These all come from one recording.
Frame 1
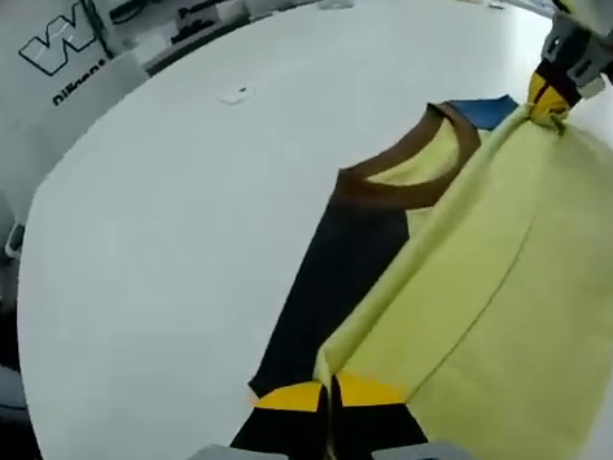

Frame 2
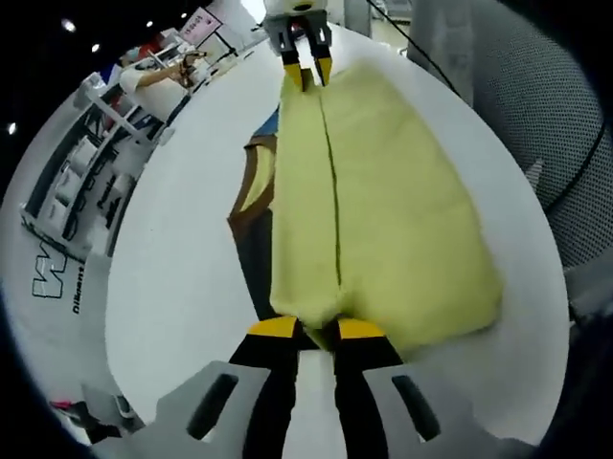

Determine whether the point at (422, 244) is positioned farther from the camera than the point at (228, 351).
no
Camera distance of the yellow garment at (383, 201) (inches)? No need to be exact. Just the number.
6
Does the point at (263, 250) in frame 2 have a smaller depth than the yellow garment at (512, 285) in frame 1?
no
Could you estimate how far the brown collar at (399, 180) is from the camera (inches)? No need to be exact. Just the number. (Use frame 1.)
7
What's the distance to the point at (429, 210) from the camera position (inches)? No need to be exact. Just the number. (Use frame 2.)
5
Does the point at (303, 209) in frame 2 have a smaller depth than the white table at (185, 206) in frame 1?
yes
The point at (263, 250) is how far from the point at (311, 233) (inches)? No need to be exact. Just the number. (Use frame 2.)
2
